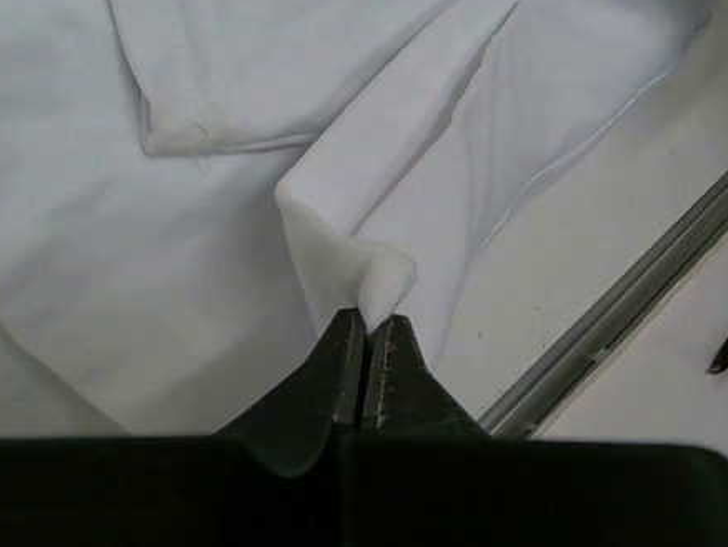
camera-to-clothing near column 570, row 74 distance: 0.270 m
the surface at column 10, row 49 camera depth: 0.166 m
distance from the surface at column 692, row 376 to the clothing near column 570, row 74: 0.234 m
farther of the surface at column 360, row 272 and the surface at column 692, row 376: the surface at column 692, row 376
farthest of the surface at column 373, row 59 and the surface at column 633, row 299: the surface at column 633, row 299
